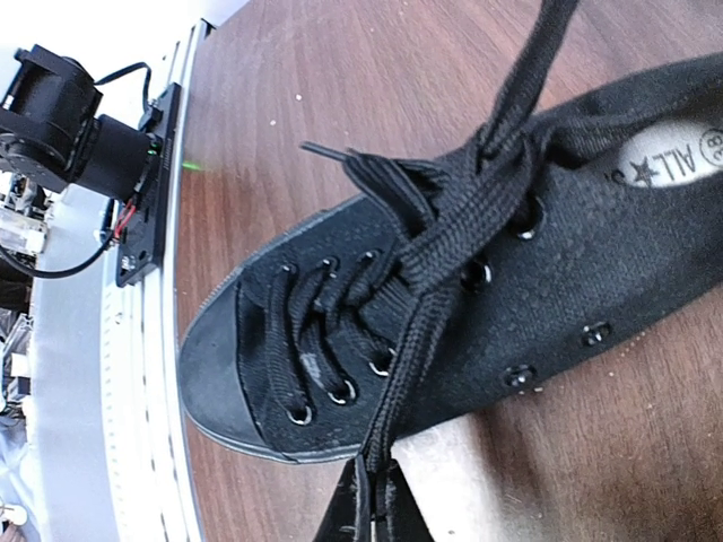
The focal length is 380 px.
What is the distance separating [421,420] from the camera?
93 mm

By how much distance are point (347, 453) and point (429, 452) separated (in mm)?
36

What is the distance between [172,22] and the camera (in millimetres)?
357

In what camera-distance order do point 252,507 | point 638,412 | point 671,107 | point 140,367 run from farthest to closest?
point 140,367 → point 252,507 → point 638,412 → point 671,107

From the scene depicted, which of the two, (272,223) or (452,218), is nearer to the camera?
(452,218)

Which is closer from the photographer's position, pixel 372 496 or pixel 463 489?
pixel 372 496

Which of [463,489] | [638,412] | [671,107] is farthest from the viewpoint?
[463,489]

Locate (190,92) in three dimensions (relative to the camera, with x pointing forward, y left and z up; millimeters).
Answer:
(308, 166, 166)

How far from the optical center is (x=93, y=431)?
10.59 inches

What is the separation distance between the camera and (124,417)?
9.46 inches

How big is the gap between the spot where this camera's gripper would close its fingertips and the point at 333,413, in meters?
0.021

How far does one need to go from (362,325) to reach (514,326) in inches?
1.56

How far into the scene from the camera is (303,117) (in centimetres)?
20.5

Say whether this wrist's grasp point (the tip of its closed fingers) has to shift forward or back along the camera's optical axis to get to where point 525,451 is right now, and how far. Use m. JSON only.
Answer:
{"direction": "forward", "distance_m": 0.018}

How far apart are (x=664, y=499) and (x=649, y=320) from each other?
0.070 metres

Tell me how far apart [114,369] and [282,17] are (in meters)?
0.317

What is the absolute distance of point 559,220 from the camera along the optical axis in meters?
0.068

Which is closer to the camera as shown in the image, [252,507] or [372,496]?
[372,496]

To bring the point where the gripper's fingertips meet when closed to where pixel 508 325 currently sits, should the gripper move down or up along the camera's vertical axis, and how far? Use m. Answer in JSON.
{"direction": "up", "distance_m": 0.042}

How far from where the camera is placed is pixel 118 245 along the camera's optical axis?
29.5 centimetres

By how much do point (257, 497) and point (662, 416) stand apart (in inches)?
6.99

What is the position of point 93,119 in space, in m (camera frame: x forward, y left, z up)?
(0.226, 0.210, 0.115)

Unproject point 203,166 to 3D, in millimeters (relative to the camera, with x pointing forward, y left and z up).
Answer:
(253, 117, 74)

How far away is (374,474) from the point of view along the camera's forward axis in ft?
0.270

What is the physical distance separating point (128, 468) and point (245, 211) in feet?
0.715

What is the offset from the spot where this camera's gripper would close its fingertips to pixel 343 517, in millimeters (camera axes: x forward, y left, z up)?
(-28, 6, 6)

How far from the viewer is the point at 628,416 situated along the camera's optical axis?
95 millimetres
